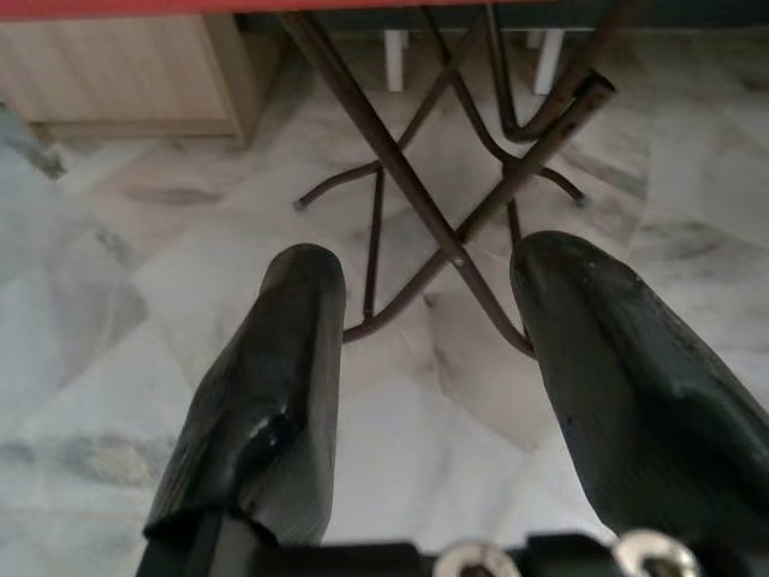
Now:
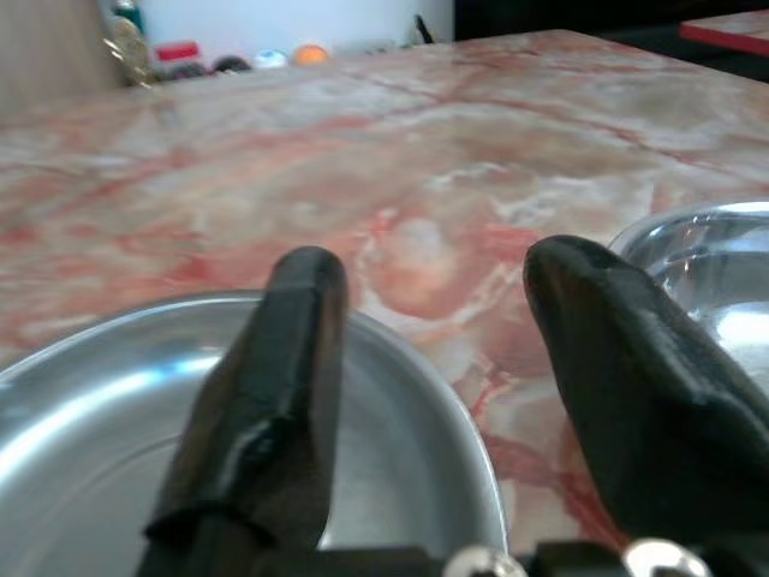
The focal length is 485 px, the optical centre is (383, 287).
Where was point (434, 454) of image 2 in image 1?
out of view
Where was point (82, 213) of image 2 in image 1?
out of view
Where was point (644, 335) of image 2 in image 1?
on the gripper
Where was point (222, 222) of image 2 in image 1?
out of view
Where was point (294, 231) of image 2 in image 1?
out of view
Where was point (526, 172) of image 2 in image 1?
out of view
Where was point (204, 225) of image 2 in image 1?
out of view
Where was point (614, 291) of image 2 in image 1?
on the gripper
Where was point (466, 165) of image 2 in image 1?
out of view
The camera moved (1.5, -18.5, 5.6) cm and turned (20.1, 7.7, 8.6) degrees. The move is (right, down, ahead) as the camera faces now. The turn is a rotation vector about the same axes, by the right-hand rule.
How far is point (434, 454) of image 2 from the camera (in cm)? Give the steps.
In image 1: out of view, so can't triangulate
Depth by eye ~ 14.4 cm
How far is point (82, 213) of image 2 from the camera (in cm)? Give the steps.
In image 1: out of view, so can't triangulate
Depth by eye ~ 37.1 cm
